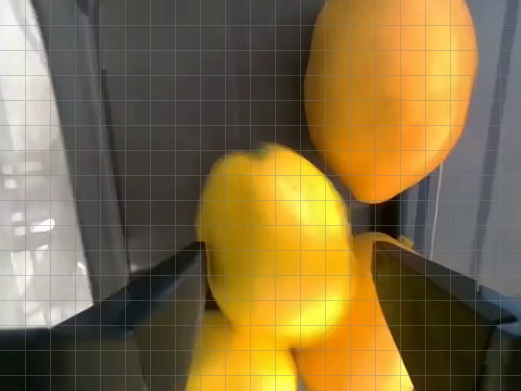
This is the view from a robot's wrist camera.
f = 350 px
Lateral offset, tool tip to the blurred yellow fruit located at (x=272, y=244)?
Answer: left by 7 millimetres
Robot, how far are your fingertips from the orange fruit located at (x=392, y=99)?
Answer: 55 millimetres
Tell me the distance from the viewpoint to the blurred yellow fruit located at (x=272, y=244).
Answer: 100 millimetres
